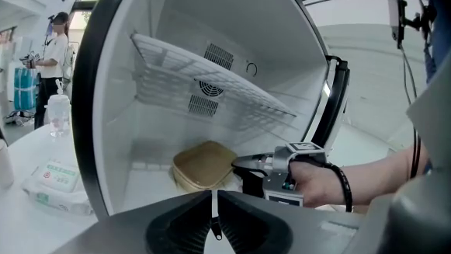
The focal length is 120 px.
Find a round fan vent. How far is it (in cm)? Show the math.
Pixel: (209, 90)
Endpoints: (199, 86), (220, 94)
Size in the image = sqrt((220 - 199)^2 + (94 - 86)^2) = 22 px
Real size ≈ 6.2 cm
Depth = focal length * real size / size in the image = 120 * 6.2 / 22 = 33.8 cm
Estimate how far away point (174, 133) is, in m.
0.326
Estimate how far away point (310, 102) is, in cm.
23.6
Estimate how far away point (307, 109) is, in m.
0.243
